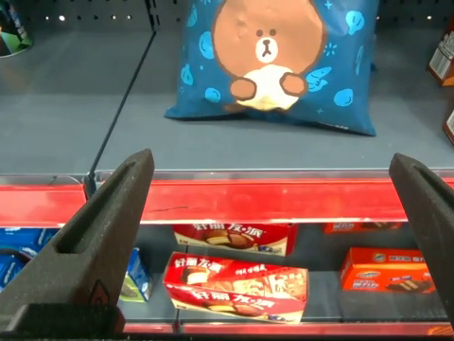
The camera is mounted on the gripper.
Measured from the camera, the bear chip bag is 0.251m away.
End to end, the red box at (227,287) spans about 0.253m.
